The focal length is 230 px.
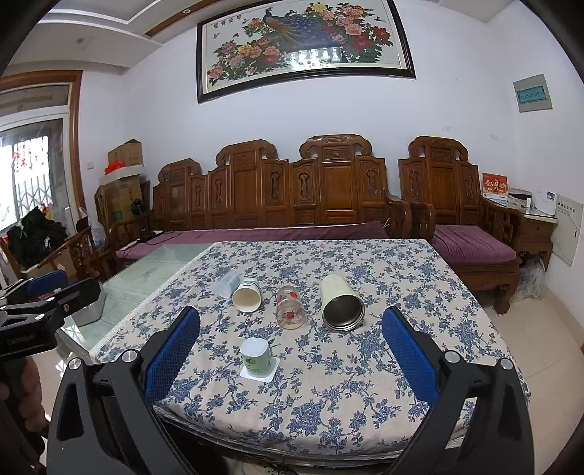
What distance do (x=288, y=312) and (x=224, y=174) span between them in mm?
1538

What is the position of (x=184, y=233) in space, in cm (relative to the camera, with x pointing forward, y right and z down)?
(176.1, -90.8, -11.0)

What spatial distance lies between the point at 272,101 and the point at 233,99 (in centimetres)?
34.2

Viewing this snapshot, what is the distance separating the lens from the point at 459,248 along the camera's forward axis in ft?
2.981

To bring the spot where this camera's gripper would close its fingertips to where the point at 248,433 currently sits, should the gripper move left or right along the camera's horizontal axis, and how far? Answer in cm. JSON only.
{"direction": "left", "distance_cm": 6.7}

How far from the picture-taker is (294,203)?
1626 millimetres

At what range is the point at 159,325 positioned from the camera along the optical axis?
0.494 meters

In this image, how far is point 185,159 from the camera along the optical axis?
181.3 cm

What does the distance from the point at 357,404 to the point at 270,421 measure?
137 millimetres

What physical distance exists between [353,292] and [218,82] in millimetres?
1978

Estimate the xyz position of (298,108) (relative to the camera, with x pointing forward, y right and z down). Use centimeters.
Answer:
(146.8, 5.5, -103.8)

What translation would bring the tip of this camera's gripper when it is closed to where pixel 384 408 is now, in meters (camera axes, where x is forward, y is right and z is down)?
(0.131, 0.144, 0.215)

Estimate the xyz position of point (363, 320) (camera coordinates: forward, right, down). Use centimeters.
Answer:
(47.2, 16.5, 16.7)

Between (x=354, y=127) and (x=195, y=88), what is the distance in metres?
1.465

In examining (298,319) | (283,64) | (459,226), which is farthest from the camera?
(283,64)

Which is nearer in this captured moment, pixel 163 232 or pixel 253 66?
pixel 253 66

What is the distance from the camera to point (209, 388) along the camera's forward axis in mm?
326

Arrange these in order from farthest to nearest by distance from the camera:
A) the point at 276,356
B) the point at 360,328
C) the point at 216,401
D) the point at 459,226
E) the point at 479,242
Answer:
the point at 459,226
the point at 479,242
the point at 360,328
the point at 276,356
the point at 216,401

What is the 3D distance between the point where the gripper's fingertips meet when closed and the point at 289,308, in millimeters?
371

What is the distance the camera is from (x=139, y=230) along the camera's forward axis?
177.6 cm

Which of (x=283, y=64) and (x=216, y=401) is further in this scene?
(x=283, y=64)

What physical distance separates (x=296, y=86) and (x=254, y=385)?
1816 millimetres

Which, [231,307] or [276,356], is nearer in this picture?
[276,356]

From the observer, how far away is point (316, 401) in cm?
29.8

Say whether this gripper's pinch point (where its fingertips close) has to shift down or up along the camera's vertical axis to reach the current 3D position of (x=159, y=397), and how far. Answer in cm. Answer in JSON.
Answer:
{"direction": "down", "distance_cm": 2.2}

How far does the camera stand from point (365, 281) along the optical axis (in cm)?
62.7

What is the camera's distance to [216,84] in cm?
149.4
